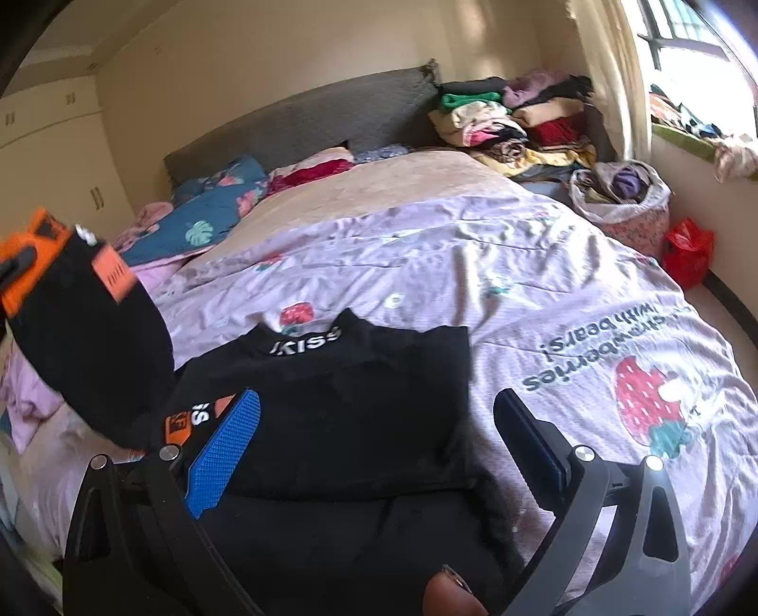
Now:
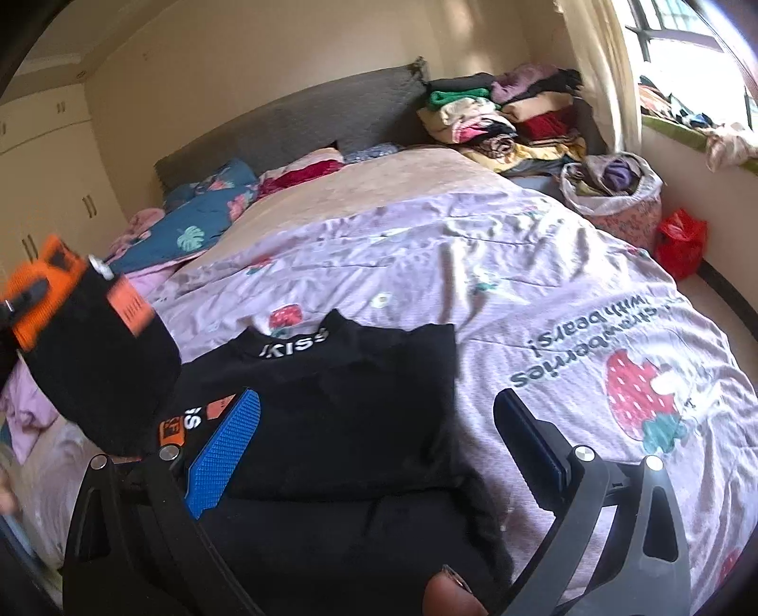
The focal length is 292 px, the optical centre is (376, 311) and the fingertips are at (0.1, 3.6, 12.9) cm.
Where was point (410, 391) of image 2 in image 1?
[424, 392]
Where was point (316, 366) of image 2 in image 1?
[329, 364]
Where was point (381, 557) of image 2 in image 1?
[393, 558]
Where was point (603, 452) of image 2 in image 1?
[611, 455]
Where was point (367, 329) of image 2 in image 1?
[380, 329]
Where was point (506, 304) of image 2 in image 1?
[519, 308]
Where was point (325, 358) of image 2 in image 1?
[338, 357]
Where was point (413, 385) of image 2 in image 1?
[427, 386]
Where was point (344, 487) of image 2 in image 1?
[356, 486]
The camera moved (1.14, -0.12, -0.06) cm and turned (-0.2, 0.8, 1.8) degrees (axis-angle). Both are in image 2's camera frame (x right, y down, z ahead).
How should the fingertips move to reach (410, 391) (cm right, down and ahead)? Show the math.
Same point in image 1: (424, 392)
Lens distortion: too large to triangulate
Estimated depth ≈ 25.4 cm
Right of the camera ≈ 3.0 cm
Down from the camera ≈ 7.2 cm
From the fingertips = (right, down, depth) − fingertips = (3.0, 7.2, 25.4) − (0.1, 3.6, 12.9) = (2.9, 3.6, 12.5) cm
Is that point where the fingertips would close? no
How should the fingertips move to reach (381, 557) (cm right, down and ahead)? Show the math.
Same point in image 1: (393, 558)
Lens distortion: too large to triangulate
Estimated depth ≈ 13.9 cm
Right of the camera ≈ 0.3 cm
Down from the camera ≈ 16.1 cm
From the fingertips = (right, down, depth) − fingertips = (0.3, 16.1, 13.9) − (0.1, 3.6, 12.9) = (0.2, 12.5, 1.0) cm
Is that point where the fingertips would close? no
